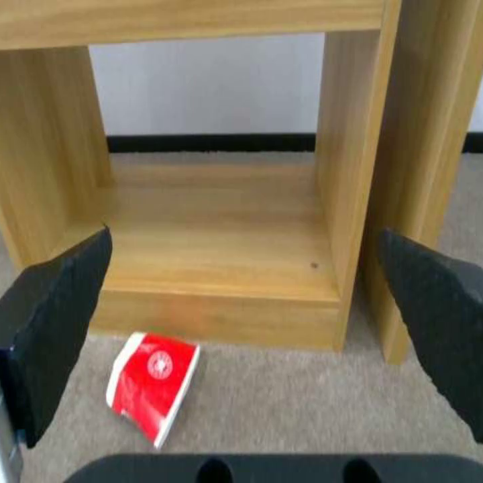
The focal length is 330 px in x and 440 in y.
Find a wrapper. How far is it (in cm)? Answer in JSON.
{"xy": [153, 382], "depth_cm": 50.7}
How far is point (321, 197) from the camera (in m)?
0.723
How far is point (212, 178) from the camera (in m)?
0.838
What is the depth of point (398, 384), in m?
0.540
